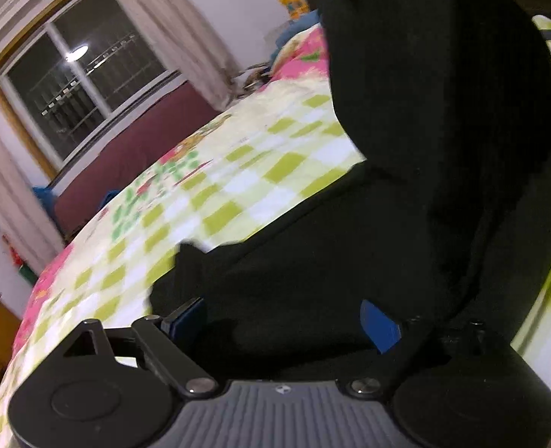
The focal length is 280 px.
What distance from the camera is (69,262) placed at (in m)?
0.80

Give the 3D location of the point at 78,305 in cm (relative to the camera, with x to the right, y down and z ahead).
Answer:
(-38.4, 15.1, 43.4)

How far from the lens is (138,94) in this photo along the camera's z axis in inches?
77.29

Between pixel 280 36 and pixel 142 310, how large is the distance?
4.758 ft

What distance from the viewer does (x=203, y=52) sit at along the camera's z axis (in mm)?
1835

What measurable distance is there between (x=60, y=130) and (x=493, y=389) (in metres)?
2.85

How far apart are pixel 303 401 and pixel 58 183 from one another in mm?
2615

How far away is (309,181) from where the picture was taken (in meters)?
0.33

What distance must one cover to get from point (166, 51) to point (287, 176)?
2061 mm

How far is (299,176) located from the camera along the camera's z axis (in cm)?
35.2

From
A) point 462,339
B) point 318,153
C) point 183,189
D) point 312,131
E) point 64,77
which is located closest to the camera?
point 462,339

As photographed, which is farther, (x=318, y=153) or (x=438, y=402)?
(x=318, y=153)

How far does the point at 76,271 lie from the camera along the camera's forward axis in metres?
0.64

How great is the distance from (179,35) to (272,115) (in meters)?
1.72

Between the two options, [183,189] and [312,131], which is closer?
[312,131]

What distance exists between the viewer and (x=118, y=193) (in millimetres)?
1707

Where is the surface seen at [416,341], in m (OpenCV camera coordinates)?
(0.045, 0.037, 0.076)

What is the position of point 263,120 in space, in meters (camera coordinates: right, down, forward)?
(-0.033, -0.267, 0.701)

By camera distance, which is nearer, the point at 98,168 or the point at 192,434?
the point at 192,434

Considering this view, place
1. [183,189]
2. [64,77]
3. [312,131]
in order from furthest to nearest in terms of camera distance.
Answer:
[64,77] → [183,189] → [312,131]

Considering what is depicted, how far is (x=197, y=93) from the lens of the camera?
1.94 m

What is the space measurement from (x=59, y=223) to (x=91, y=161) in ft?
1.91

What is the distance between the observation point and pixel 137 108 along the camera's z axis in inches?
76.25
